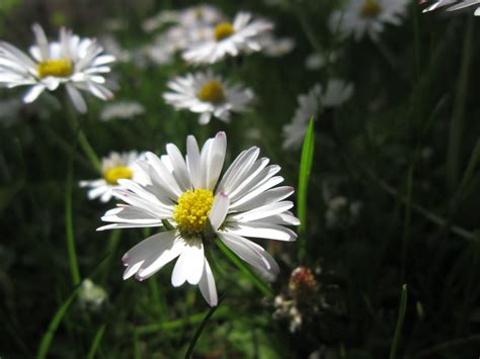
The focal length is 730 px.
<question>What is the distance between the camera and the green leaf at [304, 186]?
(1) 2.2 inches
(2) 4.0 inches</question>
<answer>2</answer>
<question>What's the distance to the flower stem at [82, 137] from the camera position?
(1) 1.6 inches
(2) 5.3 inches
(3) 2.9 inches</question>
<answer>2</answer>
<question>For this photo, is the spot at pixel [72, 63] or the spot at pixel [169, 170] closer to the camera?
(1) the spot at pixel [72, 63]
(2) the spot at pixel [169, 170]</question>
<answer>2</answer>
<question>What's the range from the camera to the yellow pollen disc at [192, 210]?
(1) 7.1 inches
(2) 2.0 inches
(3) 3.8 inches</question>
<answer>3</answer>
